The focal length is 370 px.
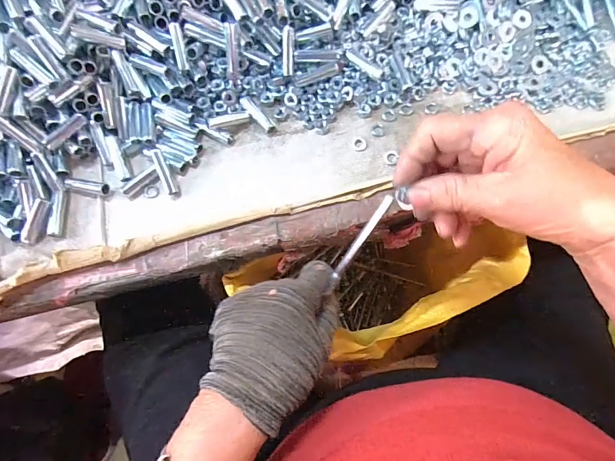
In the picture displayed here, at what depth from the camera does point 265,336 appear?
10.12 inches

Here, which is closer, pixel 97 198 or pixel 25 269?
pixel 25 269

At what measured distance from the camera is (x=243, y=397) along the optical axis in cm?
24.0

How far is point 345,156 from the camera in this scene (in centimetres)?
35.4

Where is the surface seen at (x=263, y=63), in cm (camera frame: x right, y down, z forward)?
(-4.4, -16.7, 36.8)

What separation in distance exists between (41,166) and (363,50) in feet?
1.067

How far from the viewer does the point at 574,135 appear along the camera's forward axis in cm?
35.1

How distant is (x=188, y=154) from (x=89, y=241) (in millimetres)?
121

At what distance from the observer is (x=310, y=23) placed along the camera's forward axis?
366mm

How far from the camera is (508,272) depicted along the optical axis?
414 millimetres

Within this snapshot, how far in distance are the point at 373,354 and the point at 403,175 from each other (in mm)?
191

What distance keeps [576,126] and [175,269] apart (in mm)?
399

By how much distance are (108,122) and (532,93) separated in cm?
41.1

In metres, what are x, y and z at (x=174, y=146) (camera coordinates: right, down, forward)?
(-0.129, -0.081, 0.359)

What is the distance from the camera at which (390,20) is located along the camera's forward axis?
0.370 m

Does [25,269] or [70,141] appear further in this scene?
[70,141]

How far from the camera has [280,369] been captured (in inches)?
9.78

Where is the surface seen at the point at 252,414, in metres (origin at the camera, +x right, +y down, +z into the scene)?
(-0.035, 0.118, 0.238)

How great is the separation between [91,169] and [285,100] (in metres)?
0.202

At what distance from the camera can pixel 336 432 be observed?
0.279 meters
